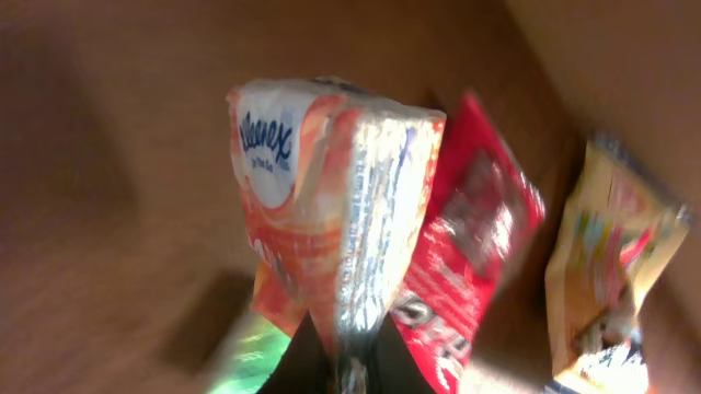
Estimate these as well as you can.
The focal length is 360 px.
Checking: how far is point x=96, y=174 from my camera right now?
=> I'd say 16.2 centimeters.
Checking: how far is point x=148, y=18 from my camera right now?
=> I'd say 17.8 centimeters.
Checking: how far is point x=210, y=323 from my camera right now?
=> I'd say 17.7 centimeters.
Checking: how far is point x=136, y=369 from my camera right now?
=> I'd say 16.2 centimeters.
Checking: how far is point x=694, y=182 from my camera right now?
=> I'd say 28.7 centimeters.
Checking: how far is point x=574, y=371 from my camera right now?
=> I'd say 22.4 centimeters.
